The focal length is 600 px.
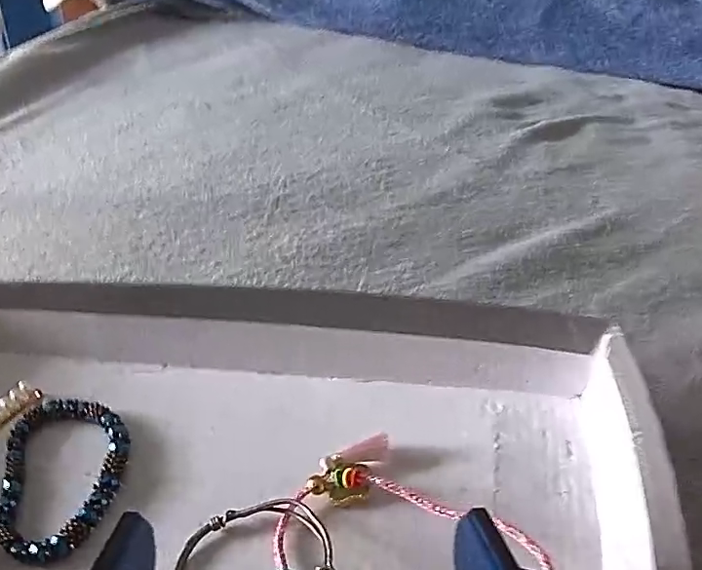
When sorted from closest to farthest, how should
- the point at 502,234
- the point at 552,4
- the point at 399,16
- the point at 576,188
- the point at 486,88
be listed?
the point at 502,234 < the point at 576,188 < the point at 486,88 < the point at 552,4 < the point at 399,16

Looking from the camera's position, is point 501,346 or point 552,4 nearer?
point 501,346

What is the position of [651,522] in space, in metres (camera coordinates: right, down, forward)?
(0.077, 0.056, 0.129)

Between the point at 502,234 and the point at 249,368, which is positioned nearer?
the point at 249,368

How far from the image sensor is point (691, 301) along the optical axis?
0.848 ft

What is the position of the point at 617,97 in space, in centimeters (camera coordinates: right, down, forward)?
(25.8, -18.8, 52.3)

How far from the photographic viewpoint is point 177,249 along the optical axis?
298mm

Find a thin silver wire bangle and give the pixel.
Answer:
[253, 567]

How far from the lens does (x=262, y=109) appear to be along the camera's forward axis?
456 millimetres

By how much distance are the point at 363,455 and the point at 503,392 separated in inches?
2.25

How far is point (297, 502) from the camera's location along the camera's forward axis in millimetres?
166

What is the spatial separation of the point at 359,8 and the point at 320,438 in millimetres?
665

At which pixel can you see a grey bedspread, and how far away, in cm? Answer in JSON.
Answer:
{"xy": [405, 177], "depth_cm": 35.0}

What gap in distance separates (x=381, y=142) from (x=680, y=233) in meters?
0.196

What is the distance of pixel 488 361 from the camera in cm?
19.6

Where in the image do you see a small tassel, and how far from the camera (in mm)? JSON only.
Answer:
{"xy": [365, 449], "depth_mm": 176}

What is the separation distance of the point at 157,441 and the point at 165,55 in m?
0.578

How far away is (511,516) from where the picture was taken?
0.534 feet

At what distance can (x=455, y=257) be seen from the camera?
0.286 m

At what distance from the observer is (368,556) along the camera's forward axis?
0.508 ft
